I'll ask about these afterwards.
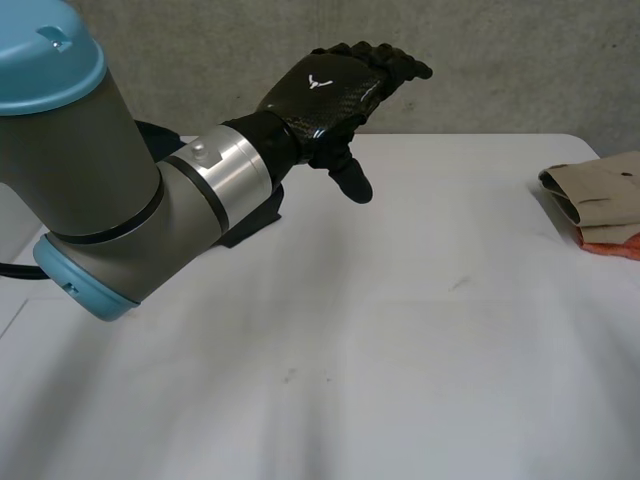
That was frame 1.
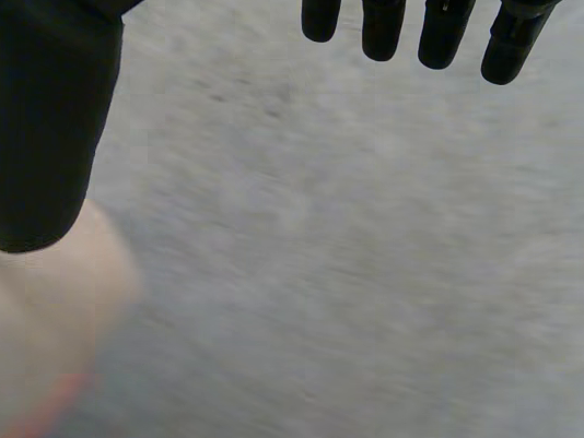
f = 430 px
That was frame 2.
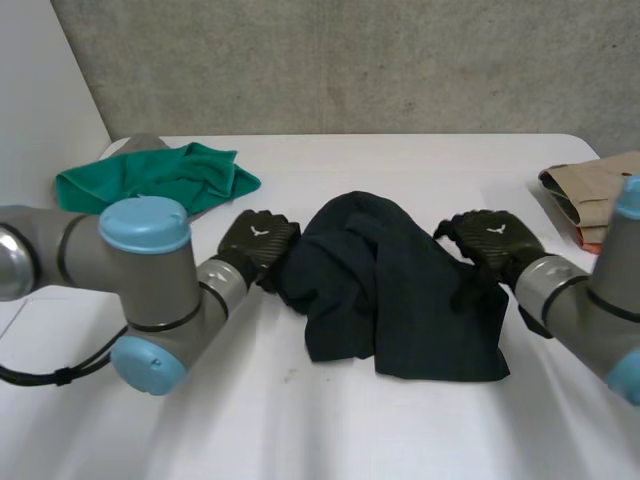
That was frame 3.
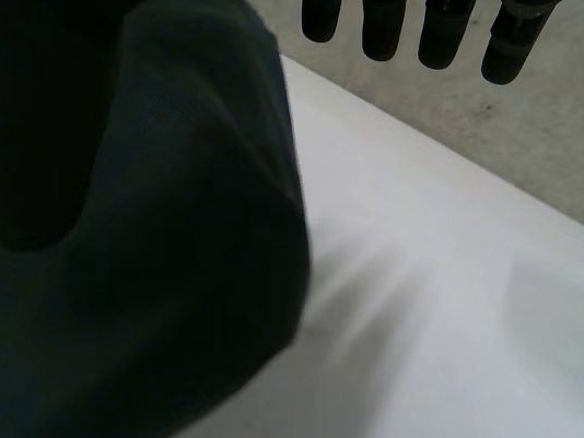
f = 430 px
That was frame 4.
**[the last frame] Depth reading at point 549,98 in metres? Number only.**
0.560

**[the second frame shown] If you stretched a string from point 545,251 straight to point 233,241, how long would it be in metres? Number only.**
0.513

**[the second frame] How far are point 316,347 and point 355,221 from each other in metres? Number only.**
0.217

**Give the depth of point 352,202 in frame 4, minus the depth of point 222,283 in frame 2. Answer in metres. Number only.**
-0.260

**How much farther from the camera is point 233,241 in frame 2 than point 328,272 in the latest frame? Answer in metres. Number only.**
0.333

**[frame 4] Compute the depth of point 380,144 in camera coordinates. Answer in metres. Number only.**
0.531

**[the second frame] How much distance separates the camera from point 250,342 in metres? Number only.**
0.666

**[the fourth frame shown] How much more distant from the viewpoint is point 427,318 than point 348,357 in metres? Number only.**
0.050

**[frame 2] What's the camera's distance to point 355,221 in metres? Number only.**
0.632

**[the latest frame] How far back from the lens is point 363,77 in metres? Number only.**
0.689

